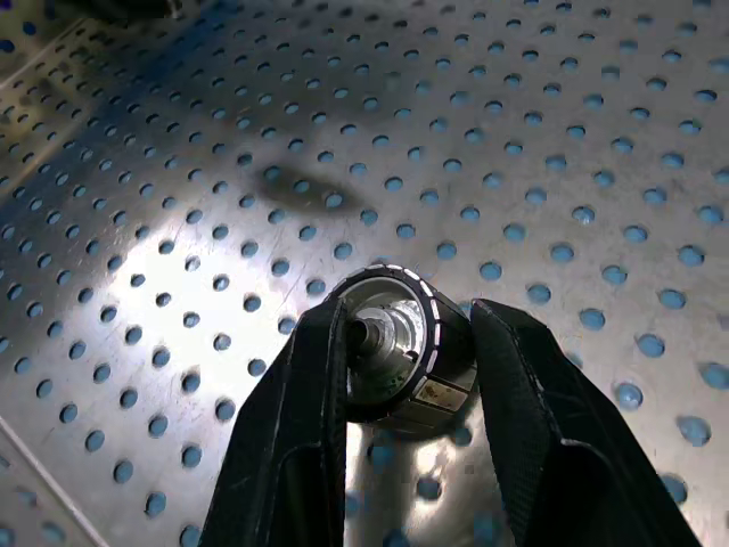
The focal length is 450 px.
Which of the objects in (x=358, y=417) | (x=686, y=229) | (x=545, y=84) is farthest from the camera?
(x=545, y=84)

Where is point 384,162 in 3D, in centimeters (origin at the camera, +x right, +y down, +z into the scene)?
(0.9, -4.1, 16.5)

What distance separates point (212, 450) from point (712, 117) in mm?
187

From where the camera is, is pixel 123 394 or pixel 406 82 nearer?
pixel 123 394

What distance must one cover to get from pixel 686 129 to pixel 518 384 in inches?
4.96

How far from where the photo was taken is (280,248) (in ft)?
0.521

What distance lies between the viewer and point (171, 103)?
0.216 meters

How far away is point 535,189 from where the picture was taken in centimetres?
14.4

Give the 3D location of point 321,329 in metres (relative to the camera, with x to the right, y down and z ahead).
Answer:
(-0.007, 0.010, 0.080)

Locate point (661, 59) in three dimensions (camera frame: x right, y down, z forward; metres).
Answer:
(0.108, -0.077, 0.158)

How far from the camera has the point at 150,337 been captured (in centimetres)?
15.3

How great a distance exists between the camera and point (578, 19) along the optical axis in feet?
0.578

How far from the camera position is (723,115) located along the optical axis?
0.465 feet

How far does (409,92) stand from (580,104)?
6.4cm

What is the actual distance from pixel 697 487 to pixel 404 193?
0.112 metres

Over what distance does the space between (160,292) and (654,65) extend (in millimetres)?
195

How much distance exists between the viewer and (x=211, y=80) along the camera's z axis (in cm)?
21.7

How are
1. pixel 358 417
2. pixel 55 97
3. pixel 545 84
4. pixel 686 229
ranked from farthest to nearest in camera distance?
pixel 55 97 → pixel 545 84 → pixel 686 229 → pixel 358 417

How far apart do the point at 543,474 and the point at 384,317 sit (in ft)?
0.153

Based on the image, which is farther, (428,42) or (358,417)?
(428,42)

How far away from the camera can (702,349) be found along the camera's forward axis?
112 mm

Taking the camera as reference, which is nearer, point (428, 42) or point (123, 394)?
point (123, 394)

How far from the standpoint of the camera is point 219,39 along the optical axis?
0.231m
